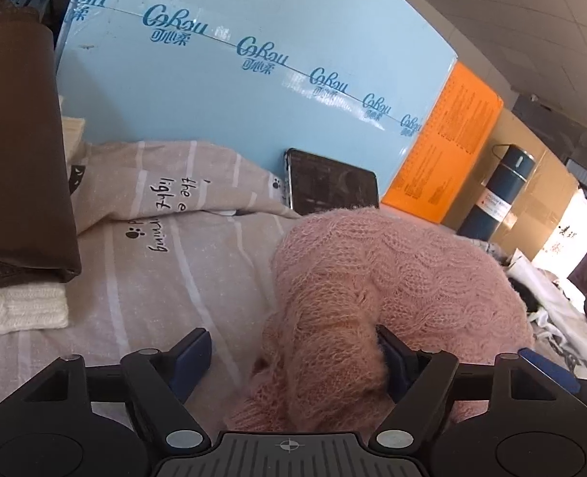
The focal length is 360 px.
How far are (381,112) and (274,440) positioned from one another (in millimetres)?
418

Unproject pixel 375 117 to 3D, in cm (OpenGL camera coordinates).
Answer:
(10.0, 14.7, -41.3)

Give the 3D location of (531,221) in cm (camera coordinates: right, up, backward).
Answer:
(57.8, 4.5, -73.4)

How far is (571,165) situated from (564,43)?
3.535m

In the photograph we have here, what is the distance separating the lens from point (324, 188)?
392mm

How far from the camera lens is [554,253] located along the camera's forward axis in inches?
34.22

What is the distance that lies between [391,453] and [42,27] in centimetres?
27.5

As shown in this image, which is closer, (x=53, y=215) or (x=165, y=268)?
(x=53, y=215)

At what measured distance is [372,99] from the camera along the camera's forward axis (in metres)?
0.392

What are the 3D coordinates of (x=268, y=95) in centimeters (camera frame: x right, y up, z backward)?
(-2.3, 13.3, -31.6)

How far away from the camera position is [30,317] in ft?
0.381

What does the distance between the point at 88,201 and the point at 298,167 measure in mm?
226

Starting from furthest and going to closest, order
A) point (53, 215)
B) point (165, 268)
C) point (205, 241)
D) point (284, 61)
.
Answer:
point (284, 61) → point (205, 241) → point (165, 268) → point (53, 215)

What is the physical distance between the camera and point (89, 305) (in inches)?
5.78

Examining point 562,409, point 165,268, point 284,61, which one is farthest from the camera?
point 284,61

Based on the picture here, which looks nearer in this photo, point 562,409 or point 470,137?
point 562,409

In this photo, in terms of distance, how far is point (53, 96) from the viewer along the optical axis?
0.151 metres

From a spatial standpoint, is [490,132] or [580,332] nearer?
[580,332]

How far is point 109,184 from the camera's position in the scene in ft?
0.671

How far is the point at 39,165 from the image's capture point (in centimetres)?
12.7

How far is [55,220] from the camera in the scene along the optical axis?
0.411 feet

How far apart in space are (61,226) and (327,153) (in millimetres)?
322

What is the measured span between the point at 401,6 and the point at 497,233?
58.4 cm
